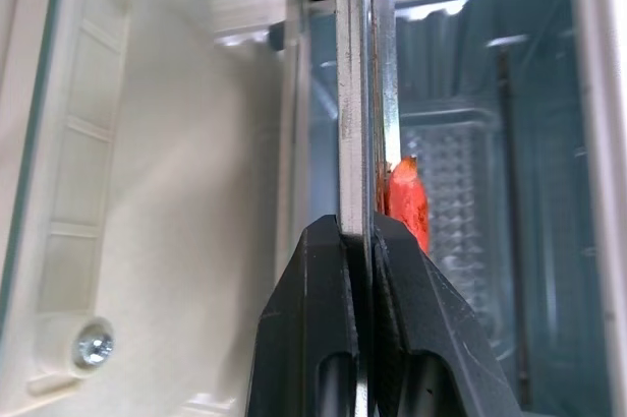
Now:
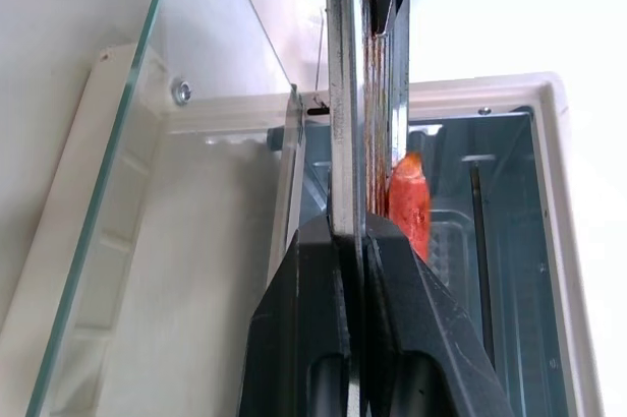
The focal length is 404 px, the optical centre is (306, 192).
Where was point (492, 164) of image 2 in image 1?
[522, 46]
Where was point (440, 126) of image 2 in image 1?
[465, 1]
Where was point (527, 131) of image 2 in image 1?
[566, 0]
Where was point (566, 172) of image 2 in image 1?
[616, 39]
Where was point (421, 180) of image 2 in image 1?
moved
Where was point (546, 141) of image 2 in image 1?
[592, 5]
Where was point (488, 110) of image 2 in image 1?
out of view
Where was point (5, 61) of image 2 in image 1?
out of view
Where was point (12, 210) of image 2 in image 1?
out of view
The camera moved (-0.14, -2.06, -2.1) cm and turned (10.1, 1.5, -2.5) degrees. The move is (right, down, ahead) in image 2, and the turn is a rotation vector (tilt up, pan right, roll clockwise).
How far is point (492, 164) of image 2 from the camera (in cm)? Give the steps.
Match in image 1: (522, 46)
Lens distortion: small
With the camera's turn undone = (522, 46) rotated by (-10.1, -1.5, 2.5) degrees = (504, 132)
Disparity in y = 132 - 164 = -32 px
Pixels from centre = 132 - 192 = -60 px
Depth = (focal length · move down - pixels from centre · move ahead) / disparity = (404 · (-2.06) - (-60) · (-2.1)) / (-32) = (-832.24 - 126) / (-32) = -958.24 / (-32) = 29.9 cm
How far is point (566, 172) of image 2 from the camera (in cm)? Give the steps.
Match in image 1: (616, 39)
Lens distortion: small
With the camera's turn undone = (616, 39) rotated by (-10.1, -1.5, 2.5) degrees = (591, 130)
Disparity in y = 130 - 172 = -42 px
Pixels from centre = 130 - 192 = -62 px
Depth = (focal length · move down - pixels from centre · move ahead) / disparity = (404 · (-2.06) - (-62) · (-2.1)) / (-42) = (-832.24 - 130.2) / (-42) = -962.44 / (-42) = 22.9 cm
